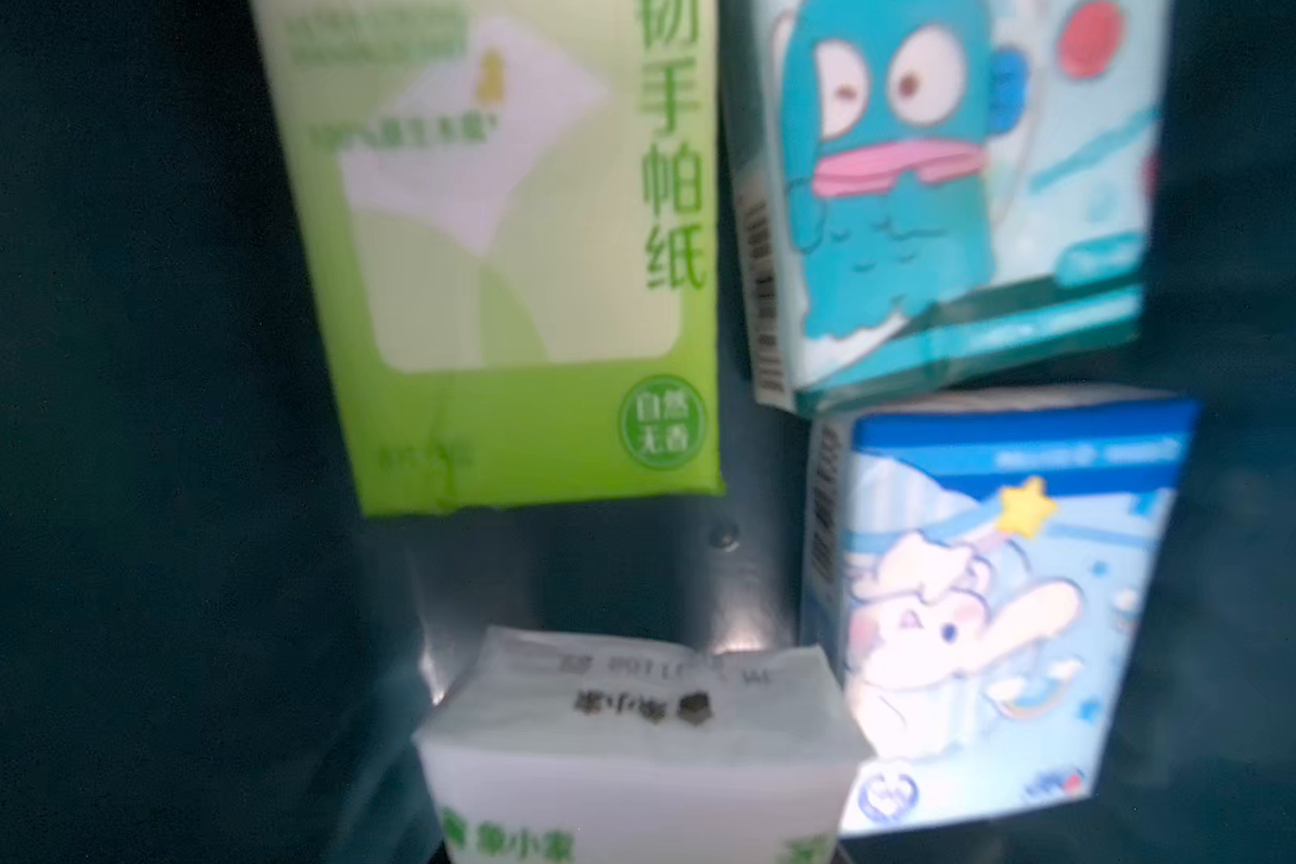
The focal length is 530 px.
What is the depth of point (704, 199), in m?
0.062
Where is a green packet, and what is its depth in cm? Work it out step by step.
Location: (496, 107)
Edges: (304, 240), (714, 236)
Size in pixels = √((714 − 304)² + (240 − 236)²) = 410 px
True size ≈ 4.8 cm
Distance from the camera = focal length × true size ÷ size in pixels = 530 × 4.8 ÷ 410 = 6.2 cm
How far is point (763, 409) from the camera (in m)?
0.093
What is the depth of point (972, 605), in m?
0.084
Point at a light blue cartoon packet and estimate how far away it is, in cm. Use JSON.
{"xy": [942, 99], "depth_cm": 6.2}
